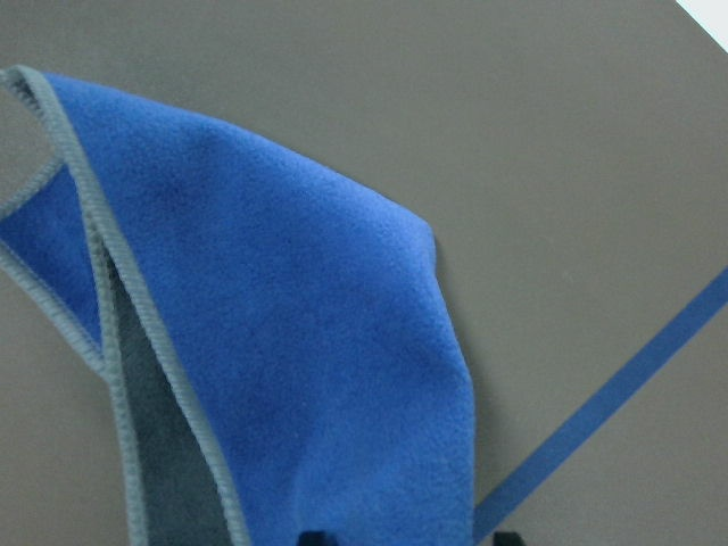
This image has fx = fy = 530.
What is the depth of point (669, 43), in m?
0.225
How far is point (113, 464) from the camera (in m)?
0.195
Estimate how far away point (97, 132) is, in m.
0.177
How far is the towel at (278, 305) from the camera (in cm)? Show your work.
Physical size ≈ 14.5 cm
Edge pixels: (39, 305), (445, 305)
Size in pixels = 445 - 39 = 406 px
Distance = focal length · physical size / size in pixels = 530 · 14.5 / 406 = 18.9 cm
